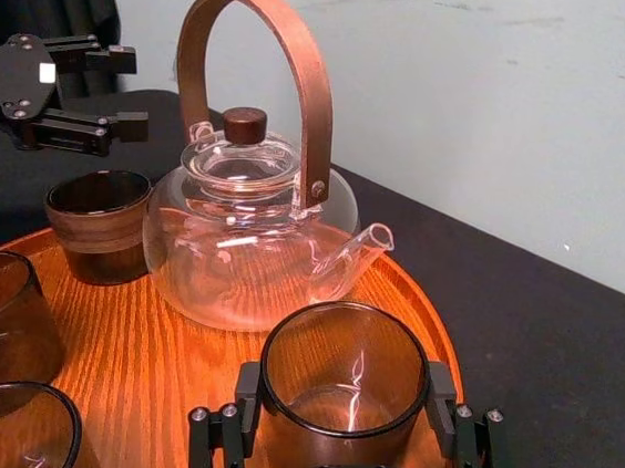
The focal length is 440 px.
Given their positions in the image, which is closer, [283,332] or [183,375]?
[283,332]

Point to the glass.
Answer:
[345,361]

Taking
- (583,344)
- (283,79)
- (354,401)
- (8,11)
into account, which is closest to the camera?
(354,401)

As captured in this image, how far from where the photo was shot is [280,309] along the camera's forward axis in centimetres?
25.9

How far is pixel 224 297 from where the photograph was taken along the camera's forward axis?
0.840ft

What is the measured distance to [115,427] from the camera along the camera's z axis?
21.7cm

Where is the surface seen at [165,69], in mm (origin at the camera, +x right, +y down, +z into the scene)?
(-261, -294, 790)

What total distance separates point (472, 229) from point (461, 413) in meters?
0.28

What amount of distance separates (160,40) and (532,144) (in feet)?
2.19

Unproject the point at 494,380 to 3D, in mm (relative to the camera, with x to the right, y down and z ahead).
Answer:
(108, 87, 251)

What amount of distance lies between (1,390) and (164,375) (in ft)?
0.29

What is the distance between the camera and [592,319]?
297 millimetres

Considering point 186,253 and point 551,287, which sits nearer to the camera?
point 186,253

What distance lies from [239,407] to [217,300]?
109 mm

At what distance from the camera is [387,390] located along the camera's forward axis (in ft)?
0.63

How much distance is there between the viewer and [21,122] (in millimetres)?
264

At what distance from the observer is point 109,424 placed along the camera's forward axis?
21.9cm

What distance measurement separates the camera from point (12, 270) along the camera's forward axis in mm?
253
